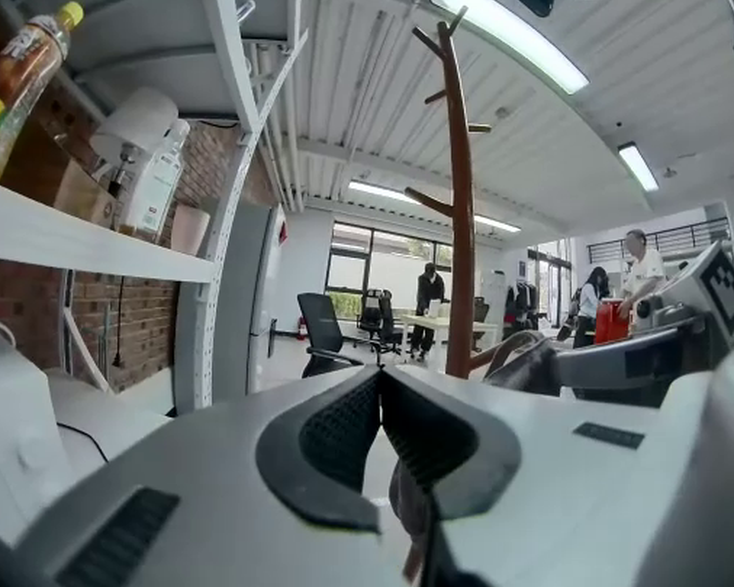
1. Point (531, 207) is further than point (267, 363) by how much in cm? Return JSON.
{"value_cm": 54}
2. What is the distance between the camera and point (337, 193) in cm? Return JSON.
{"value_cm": 373}
3. What depth would a depth sensor at the camera report for point (330, 80) in cm? Return JSON.
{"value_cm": 145}
4. Estimate the camera's range to point (459, 170). (in cm) Return JSON.
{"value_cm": 28}
5. Okay, point (280, 187) versus point (395, 222): which one's closer to the camera? Return JSON.
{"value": "point (280, 187)"}
6. I'd like to know the distance between point (459, 170) and point (531, 207). (in cm) Return JSON.
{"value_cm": 416}
